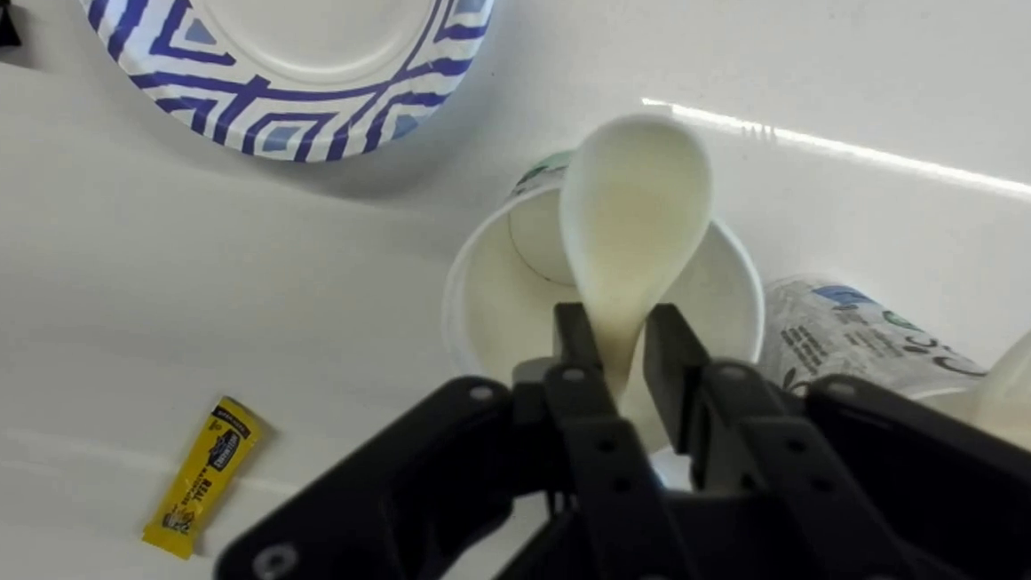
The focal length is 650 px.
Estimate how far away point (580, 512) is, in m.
0.09
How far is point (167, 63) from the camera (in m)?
0.24
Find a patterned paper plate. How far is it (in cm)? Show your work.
Position in the image: (303, 118)
Endpoints: (107, 51), (478, 51)
Size in pixels = 478 - 107 = 371 px
Actual size: about 13.1 cm
Depth = focal length * actual size / size in pixels = 650 * 13.1 / 371 = 23.0 cm
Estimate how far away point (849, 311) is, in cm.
24.3
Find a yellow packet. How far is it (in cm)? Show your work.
Position in the image: (203, 477)
Endpoints: (182, 466), (225, 492)
Size in pixels = sqrt((225 - 182)^2 + (492 - 466)^2) = 50 px
Actual size: about 2.6 cm
Depth = focal length * actual size / size in pixels = 650 * 2.6 / 50 = 33.8 cm
